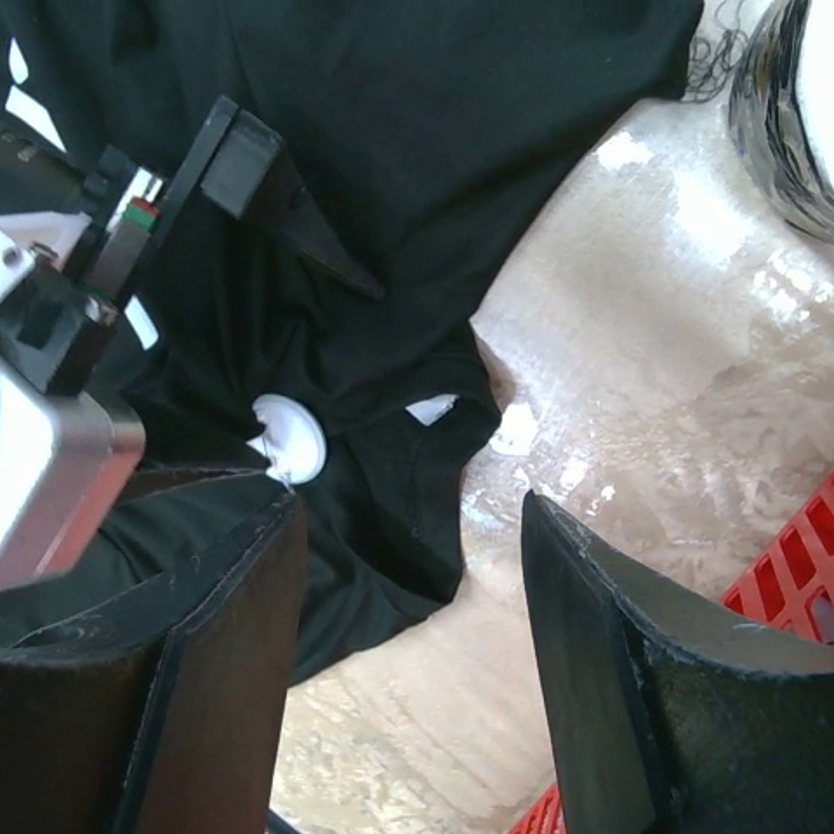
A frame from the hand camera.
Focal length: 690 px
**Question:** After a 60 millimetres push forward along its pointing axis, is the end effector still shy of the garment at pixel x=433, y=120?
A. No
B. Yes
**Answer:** B

